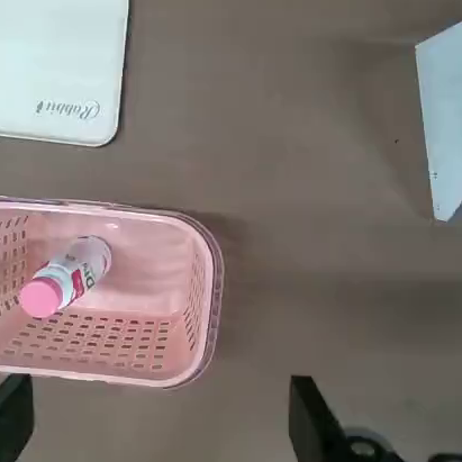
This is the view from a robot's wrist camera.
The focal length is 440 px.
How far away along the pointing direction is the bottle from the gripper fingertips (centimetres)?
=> approximately 31.6 cm
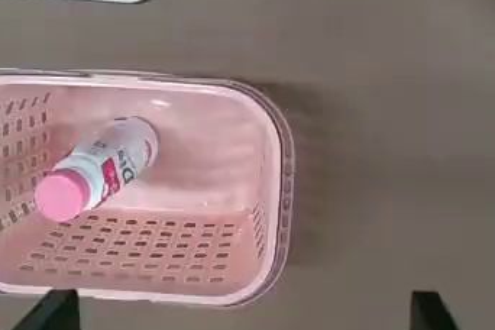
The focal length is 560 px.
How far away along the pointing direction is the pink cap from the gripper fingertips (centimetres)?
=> approximately 27.3 cm
